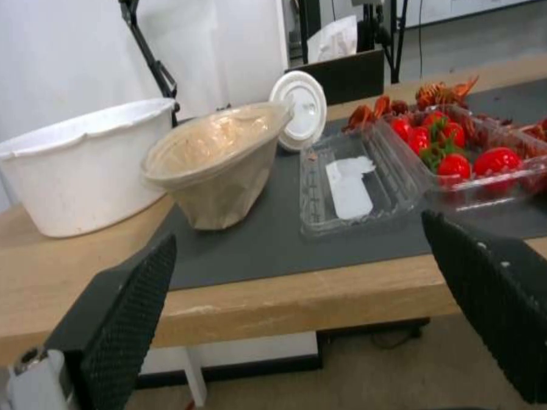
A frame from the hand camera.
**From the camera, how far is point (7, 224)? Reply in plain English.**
Its depth is about 46.0 centimetres.

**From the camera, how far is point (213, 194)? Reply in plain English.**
Its depth is about 27.3 centimetres.

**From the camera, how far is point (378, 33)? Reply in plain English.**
Its depth is about 198.3 centimetres.

